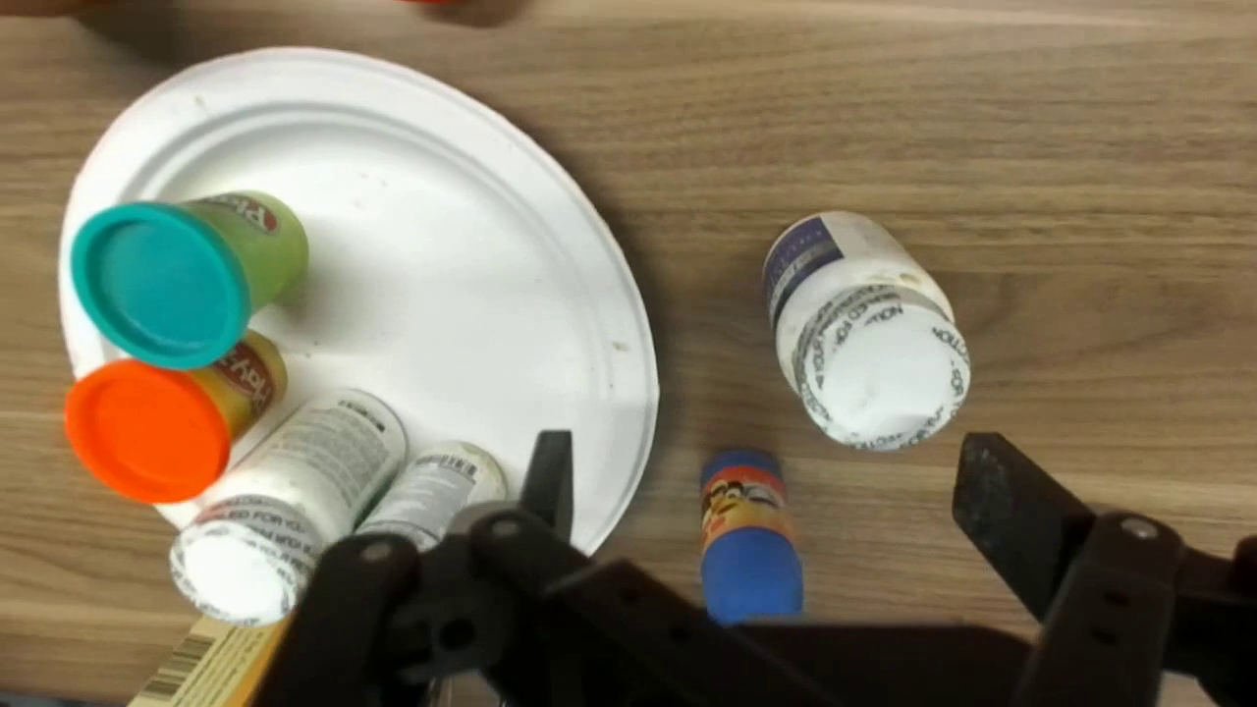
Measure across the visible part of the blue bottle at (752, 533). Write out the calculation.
Physical size ≈ 2.9 cm
Opposite edges: (702, 540), (789, 529)
Apparent size = √((789 − 702)² + (540 − 529)²) = 88 px
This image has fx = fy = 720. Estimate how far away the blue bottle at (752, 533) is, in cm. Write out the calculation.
Distance from the camera = focal length × physical size / apparent size = 720 × 2.9 / 88 = 23.7 cm
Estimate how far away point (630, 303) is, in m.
0.239
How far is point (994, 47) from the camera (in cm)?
21.7
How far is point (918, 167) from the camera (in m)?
0.233
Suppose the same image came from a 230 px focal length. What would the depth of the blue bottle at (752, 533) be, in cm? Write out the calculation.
Distance from the camera = focal length × physical size / apparent size = 230 × 2.9 / 88 = 7.6 cm
